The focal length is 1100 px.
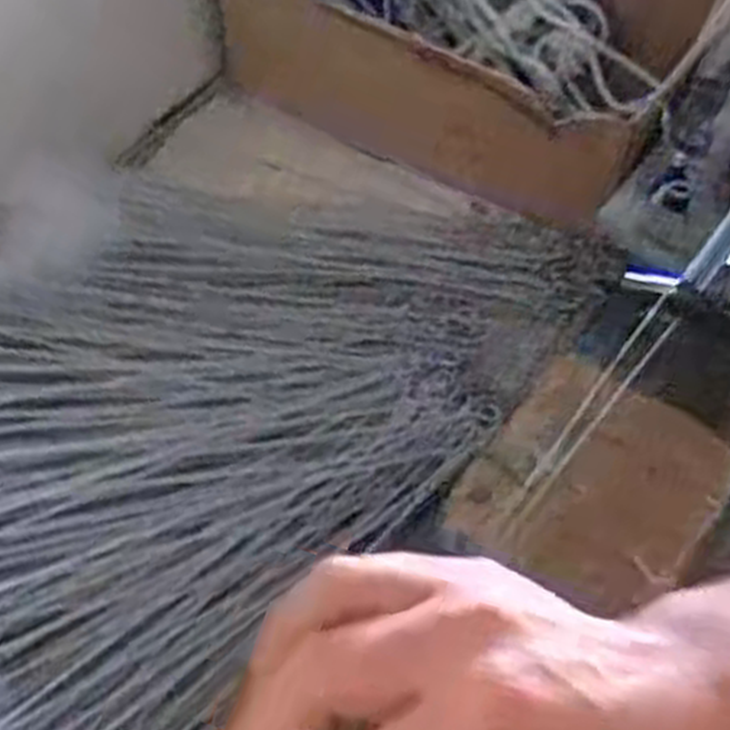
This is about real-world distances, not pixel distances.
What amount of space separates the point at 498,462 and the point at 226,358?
0.477 feet

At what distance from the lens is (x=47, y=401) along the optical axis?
1.650 feet

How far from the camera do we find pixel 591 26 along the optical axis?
0.700m

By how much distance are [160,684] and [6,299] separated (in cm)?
21.3

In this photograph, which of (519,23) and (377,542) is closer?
(377,542)

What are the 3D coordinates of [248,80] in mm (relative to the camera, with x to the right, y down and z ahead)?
(-71, -173, 685)

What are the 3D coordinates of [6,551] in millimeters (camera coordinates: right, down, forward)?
(-145, 76, 440)

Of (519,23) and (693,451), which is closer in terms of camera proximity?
(693,451)

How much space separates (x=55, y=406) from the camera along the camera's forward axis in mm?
503

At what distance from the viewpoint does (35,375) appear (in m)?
0.513

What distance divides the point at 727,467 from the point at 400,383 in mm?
160

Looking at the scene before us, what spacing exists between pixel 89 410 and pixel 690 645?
11.85 inches

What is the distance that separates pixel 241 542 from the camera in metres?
0.471

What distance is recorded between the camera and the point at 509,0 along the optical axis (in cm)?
68.5

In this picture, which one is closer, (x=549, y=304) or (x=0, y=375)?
(x=0, y=375)

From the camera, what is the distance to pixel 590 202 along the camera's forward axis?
61.2cm

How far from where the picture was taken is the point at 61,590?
1.434 feet

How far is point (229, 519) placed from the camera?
477 millimetres

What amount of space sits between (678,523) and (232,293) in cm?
25.3

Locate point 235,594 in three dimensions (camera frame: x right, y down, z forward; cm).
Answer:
(-5.5, 9.7, 45.5)

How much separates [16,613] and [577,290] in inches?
13.45

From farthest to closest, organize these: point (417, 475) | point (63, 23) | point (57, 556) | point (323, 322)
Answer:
point (63, 23)
point (323, 322)
point (417, 475)
point (57, 556)

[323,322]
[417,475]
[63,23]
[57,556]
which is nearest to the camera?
[57,556]
